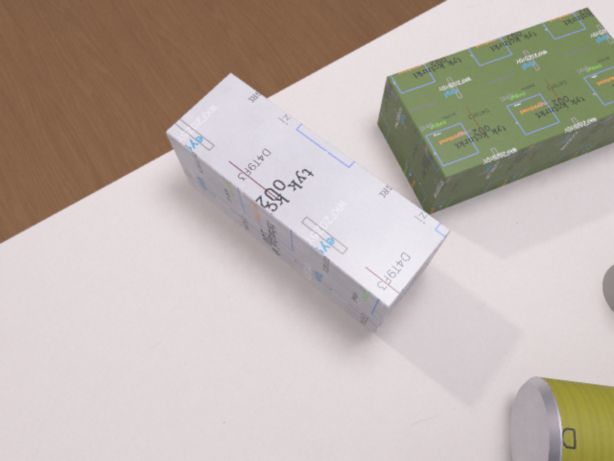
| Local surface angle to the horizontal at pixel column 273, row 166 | 0 degrees |
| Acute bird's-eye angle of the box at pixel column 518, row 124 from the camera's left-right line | 22 degrees |
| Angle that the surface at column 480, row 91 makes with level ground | 0 degrees |
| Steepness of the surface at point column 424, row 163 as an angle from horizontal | 90 degrees |
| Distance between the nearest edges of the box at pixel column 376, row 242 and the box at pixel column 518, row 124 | 34 millimeters |
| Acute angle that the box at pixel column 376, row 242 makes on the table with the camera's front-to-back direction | 49 degrees |
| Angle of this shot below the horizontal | 68 degrees |
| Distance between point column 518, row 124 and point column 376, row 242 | 136 millimeters |
